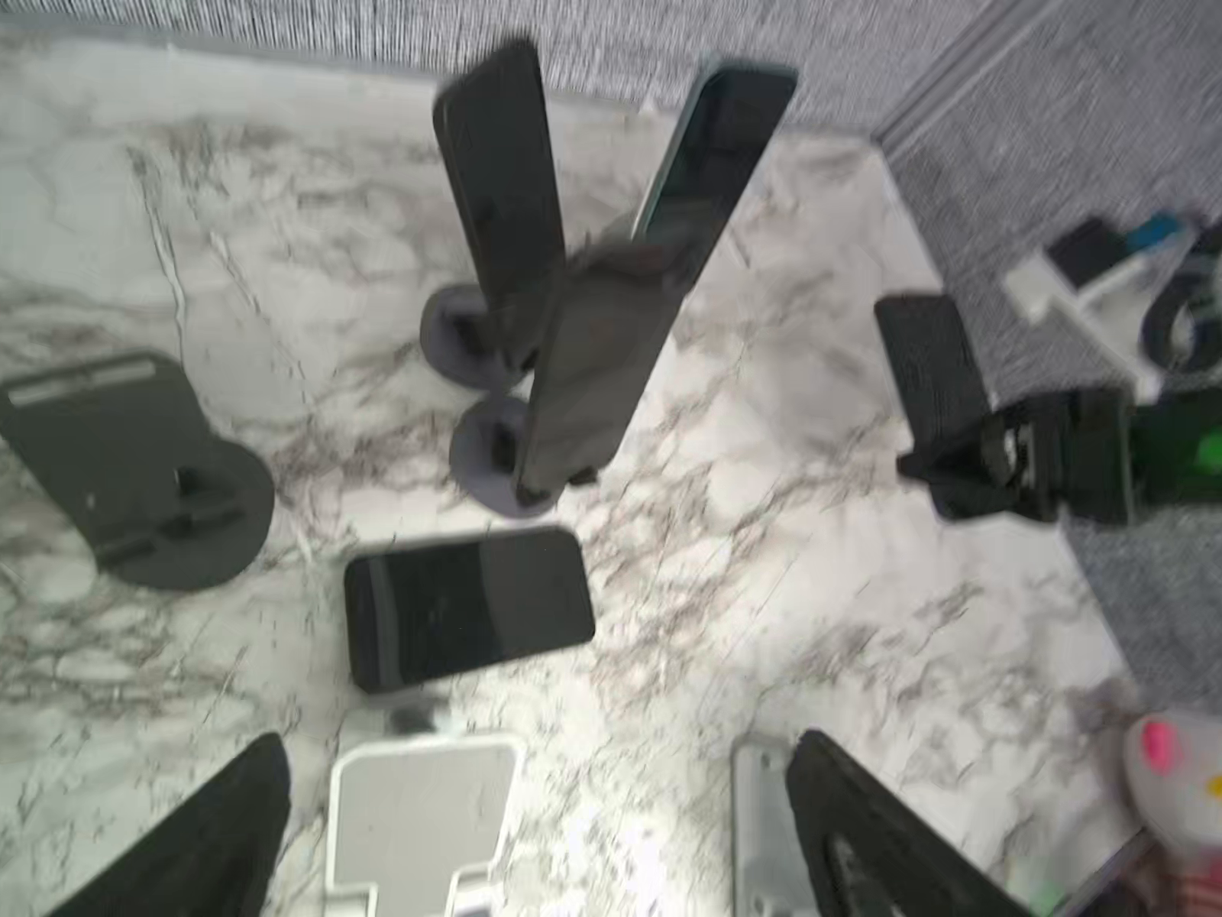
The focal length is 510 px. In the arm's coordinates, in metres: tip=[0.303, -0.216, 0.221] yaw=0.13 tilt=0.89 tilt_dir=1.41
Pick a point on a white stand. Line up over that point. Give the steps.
White stand: at (417, 809)
Spot straight below the gripper: (439, 729)
Offset right in the image ≈ -0.003 m
Offset up in the image ≈ -0.025 m
Image right, in the arm's axes = (cos(yaw), sin(yaw)) = (cos(0.13), sin(0.13)) = (0.992, 0.130)
Image up, in the arm's axes = (-sin(yaw), cos(yaw)) = (-0.130, 0.992)
Move = offset right * image right + offset up * image up = -0.003 * (0.992, 0.130) + (-0.025) * (-0.130, 0.992) = (0.000, -0.025) m
Goal = tip + move = (0.303, -0.216) + (0.000, -0.025) = (0.303, -0.241) m
Distance to move = sqrt(0.000^2 + (-0.025)^2) = 0.025 m
Lined up before the move (within 0.02 m)? 0.025 >= 0.02, so no
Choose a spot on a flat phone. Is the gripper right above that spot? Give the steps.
Flat phone: at (465, 608)
Spot straight below the gripper: (439, 729)
Offset right in the image ≈ 0.033 m
Offset up in the image ≈ 0.052 m
Image right, in the arm's axes = (cos(yaw), sin(yaw)) = (cos(0.13), sin(0.13)) = (0.992, 0.130)
Image up, in the arm's axes = (-sin(yaw), cos(yaw)) = (-0.130, 0.992)
Move = offset right * image right + offset up * image up = 0.033 * (0.992, 0.130) + 0.052 * (-0.130, 0.992) = (0.026, 0.056) m
Goal = tip + move = (0.303, -0.216) + (0.026, 0.056) = (0.329, -0.160) m
Distance to move = sqrt(0.026^2 + 0.056^2) = 0.062 m
Lined up (within 0.02 m)? 0.062 >= 0.02, so no
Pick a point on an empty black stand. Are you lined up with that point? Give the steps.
Empty black stand: at (123, 469)
Spot straight below the gripper: (439, 729)
Offset right in the image ≈ -0.125 m
Offset up in the image ≈ 0.089 m
Image right, in the arm's axes = (cos(yaw), sin(yaw)) = (cos(0.13), sin(0.13)) = (0.992, 0.130)
Image up, in the arm's axes = (-sin(yaw), cos(yaw)) = (-0.130, 0.992)
Move = offset right * image right + offset up * image up = -0.125 * (0.992, 0.130) + 0.089 * (-0.130, 0.992) = (-0.136, 0.072) m
Goal = tip + move = (0.303, -0.216) + (-0.136, 0.072) = (0.167, -0.144) m
Distance to move = sqrt((-0.136)^2 + 0.072^2) = 0.154 m
Lined up (within 0.02 m)? 0.154 >= 0.02, so no
